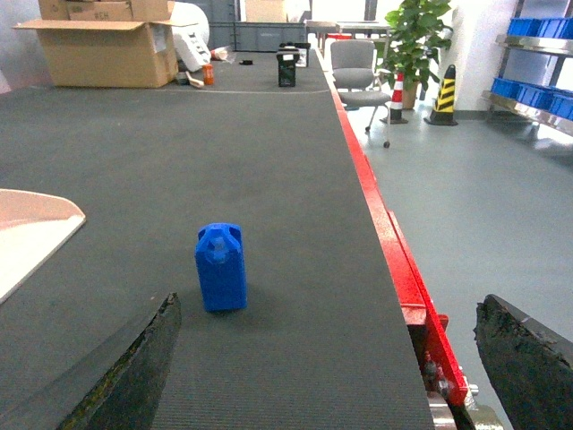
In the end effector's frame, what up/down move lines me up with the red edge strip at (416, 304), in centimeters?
The gripper's vertical error to the red edge strip at (416, 304), expressed in its own frame, is 22.2 cm down.
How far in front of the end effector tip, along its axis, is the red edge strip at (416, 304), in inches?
The approach depth from the fingertips to the red edge strip at (416, 304) is about 9.4 in.
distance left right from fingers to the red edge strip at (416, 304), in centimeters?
Measured left/right from the fingertips, the red edge strip at (416, 304) sits 13.2 cm to the right.
